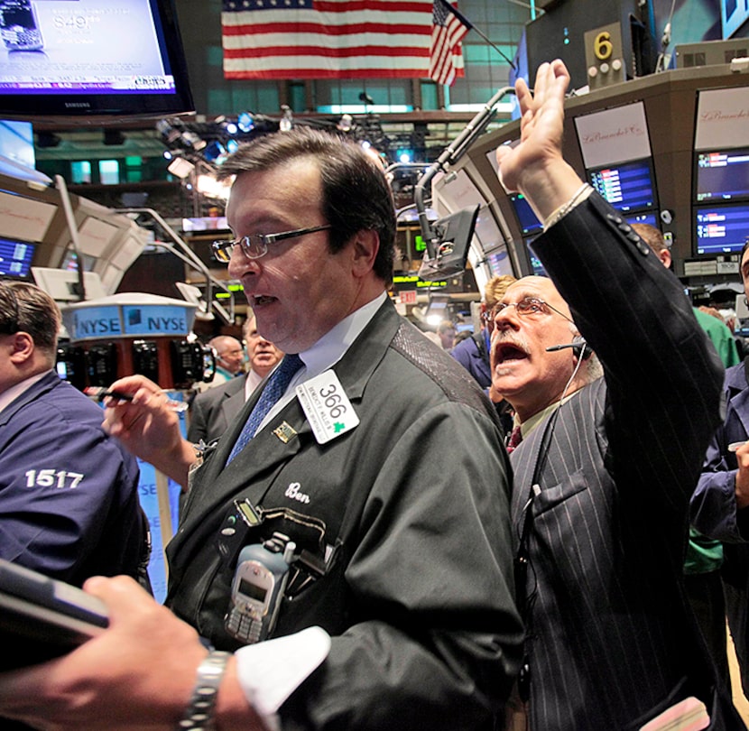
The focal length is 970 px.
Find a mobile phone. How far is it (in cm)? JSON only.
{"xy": [257, 592], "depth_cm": 96.3}
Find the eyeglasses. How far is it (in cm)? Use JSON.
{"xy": [258, 243], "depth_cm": 112.7}
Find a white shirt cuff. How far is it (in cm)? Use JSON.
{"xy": [279, 669], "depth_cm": 86.8}
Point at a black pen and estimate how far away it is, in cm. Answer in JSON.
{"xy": [128, 397], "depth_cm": 132.8}
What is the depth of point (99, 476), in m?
1.390
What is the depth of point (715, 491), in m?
1.376
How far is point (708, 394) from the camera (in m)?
0.933
